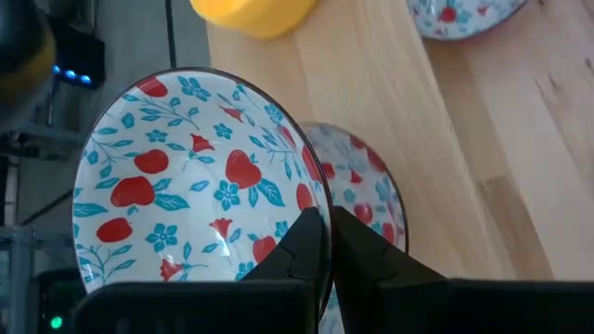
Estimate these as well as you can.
Input: Identify the one closer to the camera: pixel (211,179) or pixel (518,248).
Output: Pixel (211,179).
Input: I'd like the distance from the camera to pixel (407,53). I need it in centimeters.
Output: 19.8 cm or so.
Input: Give the depth of pixel (504,259) relative to the camera. I need it in centimeters.
Output: It's roughly 27.3 cm from the lens.
Input: Is it more than 690 cm from the camera to pixel (64,158)?
Output: no
